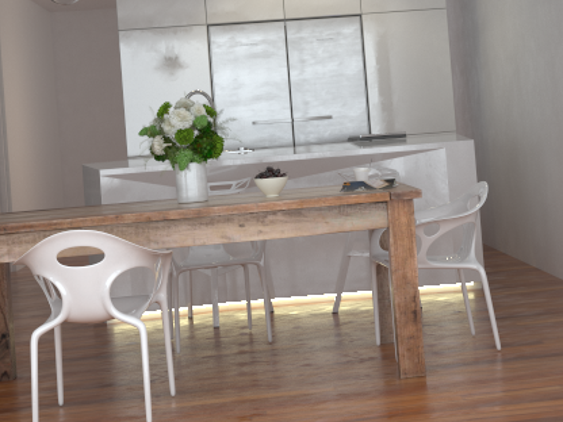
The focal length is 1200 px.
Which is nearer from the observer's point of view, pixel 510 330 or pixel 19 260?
pixel 19 260

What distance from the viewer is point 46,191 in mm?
12270

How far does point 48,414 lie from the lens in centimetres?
474

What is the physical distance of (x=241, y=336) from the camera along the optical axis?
6.13m

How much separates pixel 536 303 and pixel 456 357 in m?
1.36

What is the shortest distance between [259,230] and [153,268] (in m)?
0.44

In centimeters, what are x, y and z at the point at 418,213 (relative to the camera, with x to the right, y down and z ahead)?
(63, 1, 550)

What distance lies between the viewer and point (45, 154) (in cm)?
1232

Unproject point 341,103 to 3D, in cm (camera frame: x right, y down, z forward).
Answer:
(44, -79, 876)

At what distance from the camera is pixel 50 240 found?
4.34 meters

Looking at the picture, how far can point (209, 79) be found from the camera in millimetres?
8705

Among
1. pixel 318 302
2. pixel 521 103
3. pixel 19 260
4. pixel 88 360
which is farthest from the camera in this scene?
pixel 521 103

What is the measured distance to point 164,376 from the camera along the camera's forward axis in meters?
5.27

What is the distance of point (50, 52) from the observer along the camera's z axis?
42.9 feet

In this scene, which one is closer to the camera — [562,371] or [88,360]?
[562,371]

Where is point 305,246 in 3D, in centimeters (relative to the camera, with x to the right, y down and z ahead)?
(14, 20, 695)

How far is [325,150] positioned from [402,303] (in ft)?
7.47

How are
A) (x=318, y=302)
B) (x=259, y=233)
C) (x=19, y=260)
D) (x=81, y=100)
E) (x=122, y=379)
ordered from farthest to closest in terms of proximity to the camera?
1. (x=81, y=100)
2. (x=318, y=302)
3. (x=122, y=379)
4. (x=259, y=233)
5. (x=19, y=260)

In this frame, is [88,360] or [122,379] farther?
[88,360]

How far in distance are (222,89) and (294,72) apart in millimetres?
535

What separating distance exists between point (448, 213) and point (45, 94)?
787 cm

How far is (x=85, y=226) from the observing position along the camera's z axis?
471cm

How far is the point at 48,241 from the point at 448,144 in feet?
10.2
